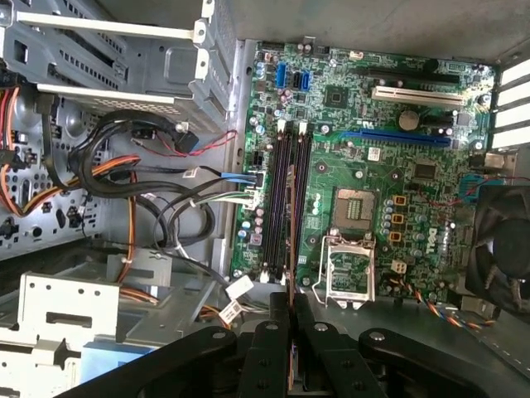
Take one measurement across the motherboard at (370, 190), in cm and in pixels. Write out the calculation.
Actual span ≈ 24.4 cm
Edge pixels: (358, 300), (385, 54)
Span in pixels = √((385 − 358)² + (300 − 54)²) = 247 px
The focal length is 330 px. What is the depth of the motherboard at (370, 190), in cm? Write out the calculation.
Depth = focal length × actual span / span in pixels = 330 × 24.4 / 247 = 32.6 cm
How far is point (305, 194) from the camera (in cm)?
32.6
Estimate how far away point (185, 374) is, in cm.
9.3
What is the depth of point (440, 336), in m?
0.272
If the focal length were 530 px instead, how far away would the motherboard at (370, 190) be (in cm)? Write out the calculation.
Depth = focal length × actual span / span in pixels = 530 × 24.4 / 247 = 52.4 cm
